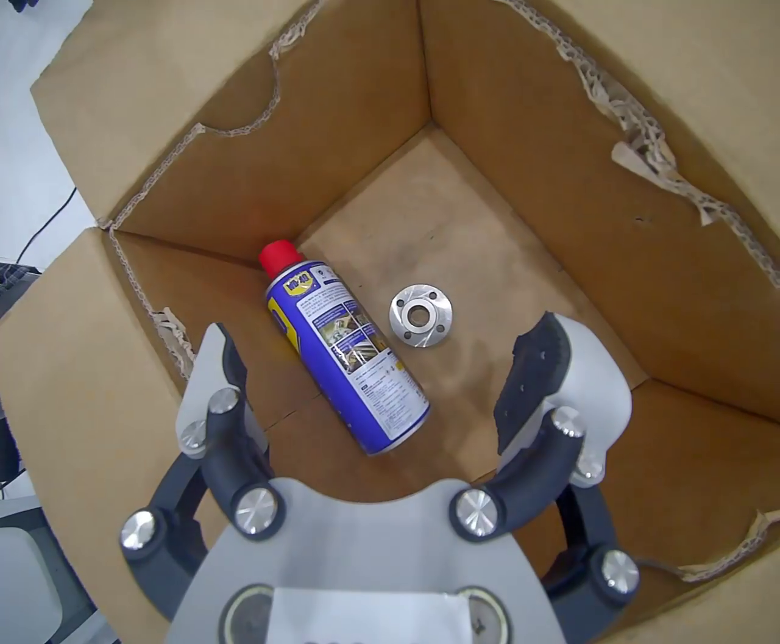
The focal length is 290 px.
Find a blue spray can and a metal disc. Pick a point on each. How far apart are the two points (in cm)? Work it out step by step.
Blue spray can: pixel (344, 354), depth ≈ 21.7 cm
Metal disc: pixel (422, 316), depth ≈ 26.4 cm
Difference across the image ≈ 7.0 cm
Depth difference = 26.4 − 21.7 = 4.7 cm
Straight-line distance = √(difference across the image² + depth difference²) = √(7.0² + 4.7²) = 8.4 cm
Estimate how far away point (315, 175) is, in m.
0.230
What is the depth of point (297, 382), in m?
0.222
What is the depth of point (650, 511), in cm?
12.8
